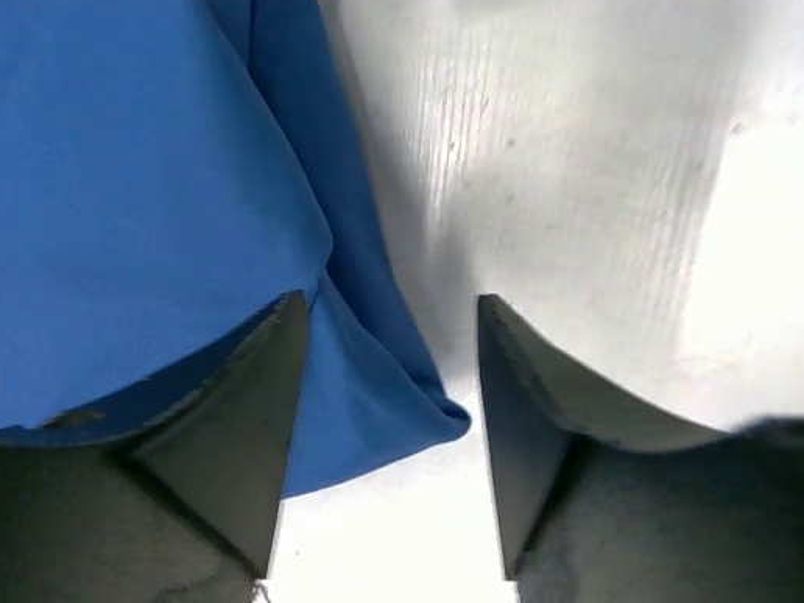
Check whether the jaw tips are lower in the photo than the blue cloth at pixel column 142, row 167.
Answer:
yes
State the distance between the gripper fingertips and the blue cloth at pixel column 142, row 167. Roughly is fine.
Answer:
roughly 123 millimeters
